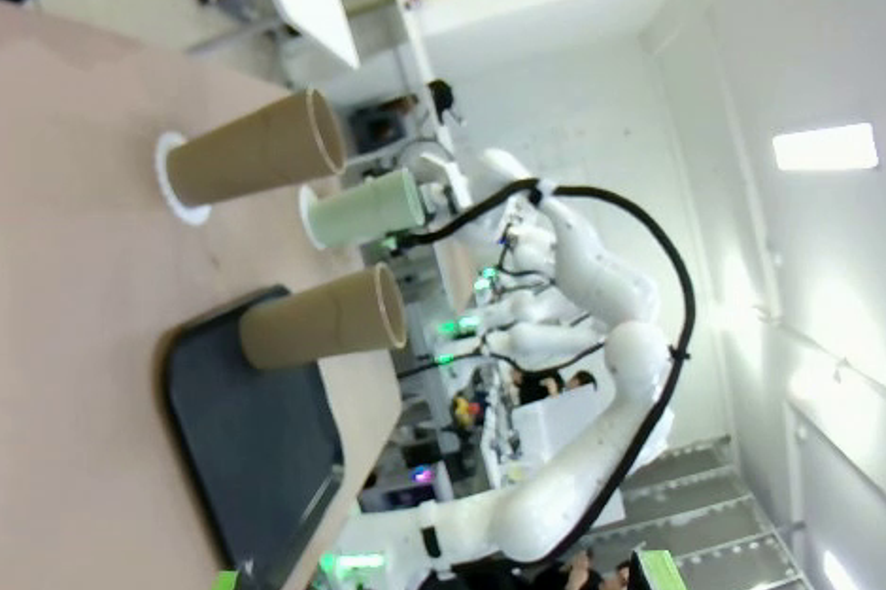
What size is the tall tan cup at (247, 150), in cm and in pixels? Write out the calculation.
True span ≈ 17.3 cm
Edges: (167, 171), (339, 128)
Span in pixels = √((339 − 167)² + (171 − 128)²) = 177 px
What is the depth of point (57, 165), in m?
0.472
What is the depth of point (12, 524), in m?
0.355
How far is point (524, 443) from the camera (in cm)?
279.4
